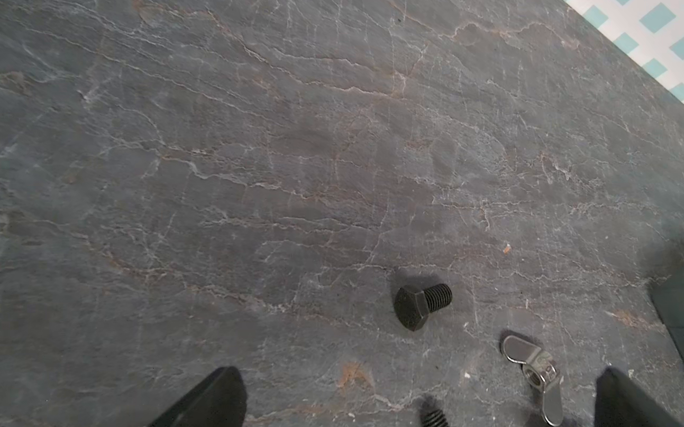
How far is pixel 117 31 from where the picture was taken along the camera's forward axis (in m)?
0.22

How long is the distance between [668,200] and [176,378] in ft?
1.52

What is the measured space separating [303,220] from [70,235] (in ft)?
0.34

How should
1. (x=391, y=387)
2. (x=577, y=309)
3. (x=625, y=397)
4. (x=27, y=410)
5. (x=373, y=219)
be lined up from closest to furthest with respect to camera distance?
(x=625, y=397), (x=27, y=410), (x=391, y=387), (x=373, y=219), (x=577, y=309)

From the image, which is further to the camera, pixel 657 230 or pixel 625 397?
pixel 657 230

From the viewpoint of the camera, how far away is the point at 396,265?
22.7 cm

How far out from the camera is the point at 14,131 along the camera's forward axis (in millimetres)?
197

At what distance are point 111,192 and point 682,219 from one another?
50.2cm

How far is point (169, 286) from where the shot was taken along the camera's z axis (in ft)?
0.64

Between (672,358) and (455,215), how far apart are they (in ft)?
0.78

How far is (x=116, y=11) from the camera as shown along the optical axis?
0.742ft

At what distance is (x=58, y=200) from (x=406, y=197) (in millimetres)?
179

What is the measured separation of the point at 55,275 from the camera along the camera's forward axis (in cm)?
18.6

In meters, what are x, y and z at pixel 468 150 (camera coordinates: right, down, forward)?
(0.103, -0.047, 0.268)

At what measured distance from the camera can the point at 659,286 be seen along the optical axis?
11.07 inches

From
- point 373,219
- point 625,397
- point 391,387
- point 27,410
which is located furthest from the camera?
point 373,219

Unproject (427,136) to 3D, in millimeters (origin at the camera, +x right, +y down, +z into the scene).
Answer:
(67, -56, 261)

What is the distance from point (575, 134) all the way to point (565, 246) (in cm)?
12.0

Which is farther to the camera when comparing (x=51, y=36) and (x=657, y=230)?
(x=657, y=230)

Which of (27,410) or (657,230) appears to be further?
(657,230)

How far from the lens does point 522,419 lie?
8.62 inches

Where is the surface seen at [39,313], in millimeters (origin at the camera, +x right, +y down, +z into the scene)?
(-122, 38, 181)

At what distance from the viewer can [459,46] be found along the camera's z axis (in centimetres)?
29.9
